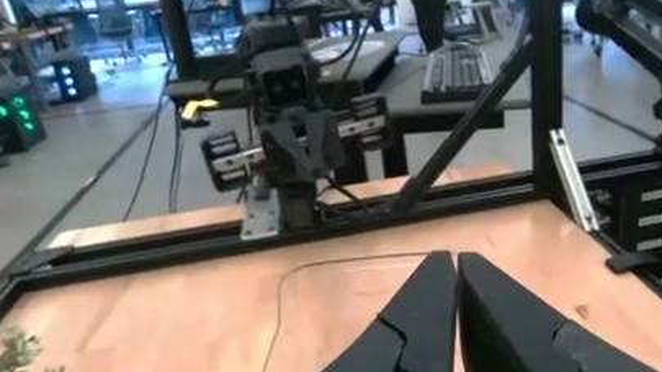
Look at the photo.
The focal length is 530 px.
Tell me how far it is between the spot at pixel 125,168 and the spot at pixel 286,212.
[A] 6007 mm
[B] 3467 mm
[B]
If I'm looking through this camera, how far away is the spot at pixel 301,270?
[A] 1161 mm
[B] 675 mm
[B]
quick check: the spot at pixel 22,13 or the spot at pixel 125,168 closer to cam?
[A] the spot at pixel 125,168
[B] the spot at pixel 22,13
[A]
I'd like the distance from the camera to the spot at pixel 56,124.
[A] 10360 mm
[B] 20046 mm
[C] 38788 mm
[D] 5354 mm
[D]
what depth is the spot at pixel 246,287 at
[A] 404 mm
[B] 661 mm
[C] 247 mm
[B]
